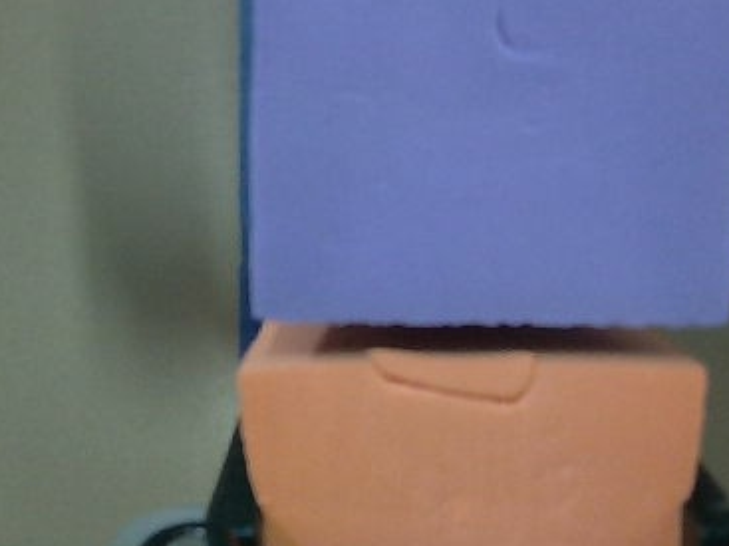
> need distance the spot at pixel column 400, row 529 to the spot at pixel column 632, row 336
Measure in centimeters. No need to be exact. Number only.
4
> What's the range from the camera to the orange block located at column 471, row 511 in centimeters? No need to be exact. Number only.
12
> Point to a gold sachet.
not found
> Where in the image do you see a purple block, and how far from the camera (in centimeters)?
column 511, row 54, 10cm
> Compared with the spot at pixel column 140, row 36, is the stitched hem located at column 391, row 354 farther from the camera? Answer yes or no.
not in frame
